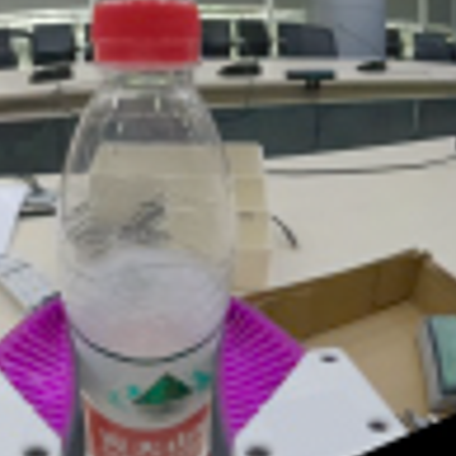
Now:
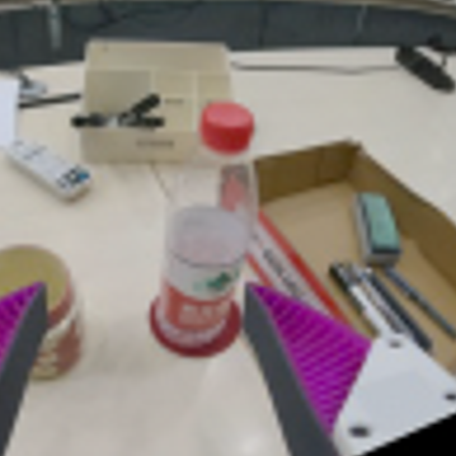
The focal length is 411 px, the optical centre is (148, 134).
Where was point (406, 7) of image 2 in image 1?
out of view
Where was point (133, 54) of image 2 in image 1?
[148, 156]
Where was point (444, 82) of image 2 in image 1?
out of view
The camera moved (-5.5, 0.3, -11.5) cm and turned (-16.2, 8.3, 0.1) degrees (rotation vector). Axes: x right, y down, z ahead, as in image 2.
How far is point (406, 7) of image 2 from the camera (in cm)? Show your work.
Same point in image 1: out of view, so can't triangulate
Estimated depth ≈ 227.8 cm
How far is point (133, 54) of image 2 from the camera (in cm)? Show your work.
Same point in image 1: (148, 156)
Lens distortion: small
With the camera's turn undone = (148, 156) rotated by (16.2, -8.3, -0.1) degrees = (87, 38)
Parallax in x = 87 − 133 = -46 px
Pixels from centre = 87 − 148 = -61 px
Depth = (focal length × move right − pixels from centre × move ahead) ÷ parallax = (411 × (-5.5) − (-61) × (-11.5)) ÷ (-46) = (-2260.5 − 701.5) ÷ (-46) = -2962 ÷ (-46) = 64.4 cm
